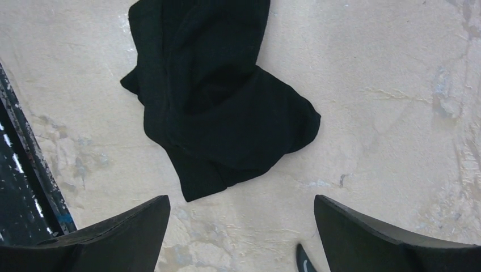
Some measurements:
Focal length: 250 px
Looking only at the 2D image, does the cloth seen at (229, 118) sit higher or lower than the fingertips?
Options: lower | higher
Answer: higher
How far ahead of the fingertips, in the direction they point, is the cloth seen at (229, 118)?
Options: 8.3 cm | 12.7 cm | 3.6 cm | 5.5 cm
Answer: 5.5 cm
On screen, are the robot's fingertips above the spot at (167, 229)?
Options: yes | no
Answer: yes
